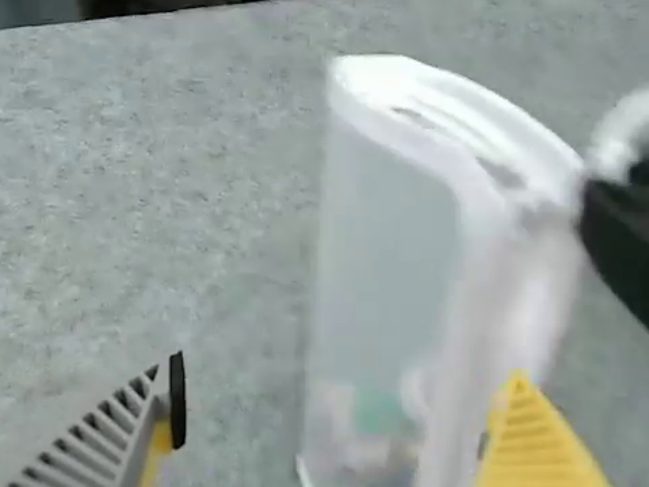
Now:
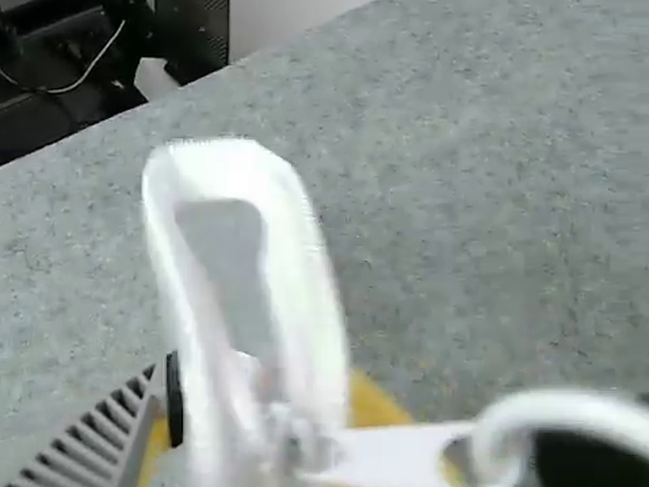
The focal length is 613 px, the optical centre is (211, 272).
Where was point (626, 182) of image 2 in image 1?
out of view
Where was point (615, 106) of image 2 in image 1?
out of view
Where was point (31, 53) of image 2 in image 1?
out of view
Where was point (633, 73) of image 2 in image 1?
out of view
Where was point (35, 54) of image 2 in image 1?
out of view
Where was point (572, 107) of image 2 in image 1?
out of view
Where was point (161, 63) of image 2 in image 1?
out of view
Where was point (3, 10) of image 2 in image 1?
out of view
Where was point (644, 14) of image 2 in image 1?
out of view
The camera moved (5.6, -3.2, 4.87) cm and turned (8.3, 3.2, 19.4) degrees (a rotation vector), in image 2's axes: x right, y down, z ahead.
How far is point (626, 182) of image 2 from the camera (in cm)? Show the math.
Match in image 1: out of view, so can't triangulate
Depth ≈ 38.2 cm
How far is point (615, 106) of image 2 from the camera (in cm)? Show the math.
Match in image 1: out of view, so can't triangulate
Depth ≈ 41.5 cm
